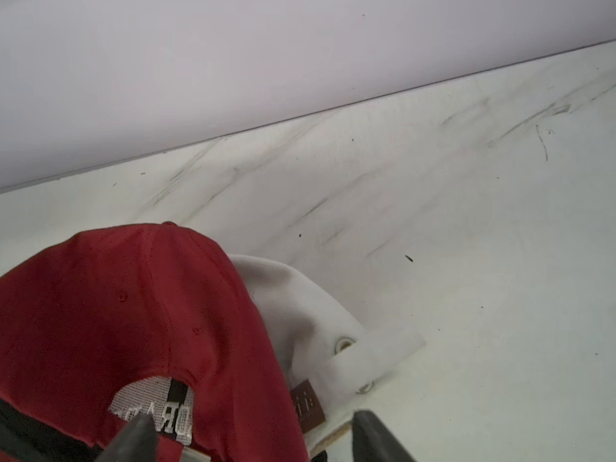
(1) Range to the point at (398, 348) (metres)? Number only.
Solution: 0.162
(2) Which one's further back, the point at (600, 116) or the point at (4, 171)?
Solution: point at (4, 171)
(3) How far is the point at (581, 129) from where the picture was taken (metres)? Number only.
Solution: 0.344
